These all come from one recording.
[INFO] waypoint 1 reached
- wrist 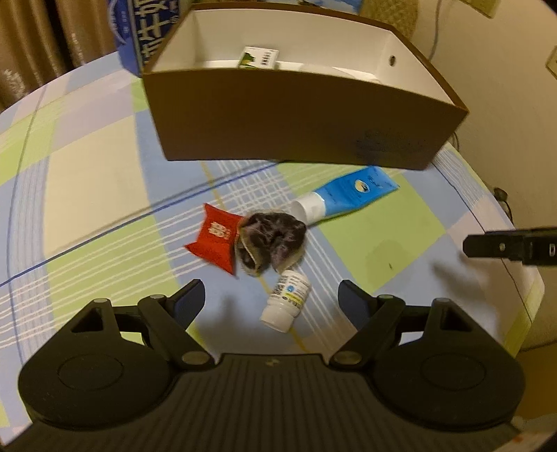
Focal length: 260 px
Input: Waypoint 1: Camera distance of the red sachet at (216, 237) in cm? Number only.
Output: 21.6
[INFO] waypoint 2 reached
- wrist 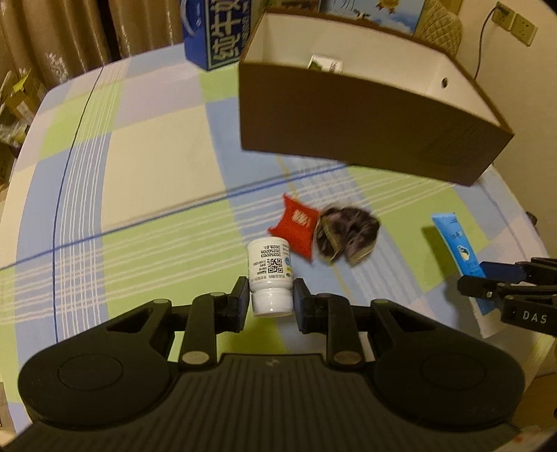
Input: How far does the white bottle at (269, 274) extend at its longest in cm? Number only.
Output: 4.7
